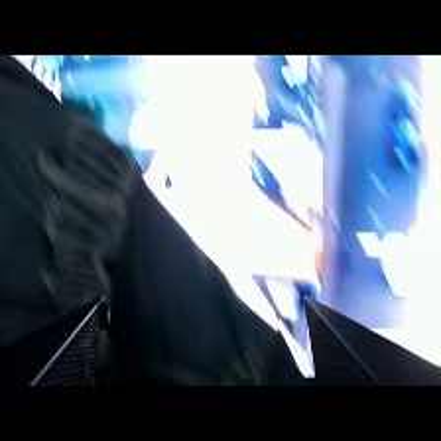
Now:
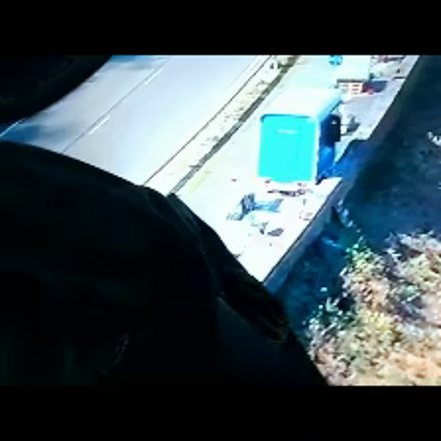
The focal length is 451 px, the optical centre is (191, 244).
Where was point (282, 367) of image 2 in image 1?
on the gripper
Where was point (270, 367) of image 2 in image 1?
on the gripper
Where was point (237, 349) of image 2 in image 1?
on the gripper
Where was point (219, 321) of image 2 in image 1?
on the gripper
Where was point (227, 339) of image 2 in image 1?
on the gripper
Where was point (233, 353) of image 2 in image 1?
on the gripper
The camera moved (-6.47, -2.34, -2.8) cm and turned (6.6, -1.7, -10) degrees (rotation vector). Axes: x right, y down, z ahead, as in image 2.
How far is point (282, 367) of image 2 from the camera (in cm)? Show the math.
Match in image 1: it moves with the camera, so can't triangulate
Depth ≈ 10.7 cm
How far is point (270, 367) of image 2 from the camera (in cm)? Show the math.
Match in image 1: it moves with the camera, so can't triangulate
Depth ≈ 10.5 cm
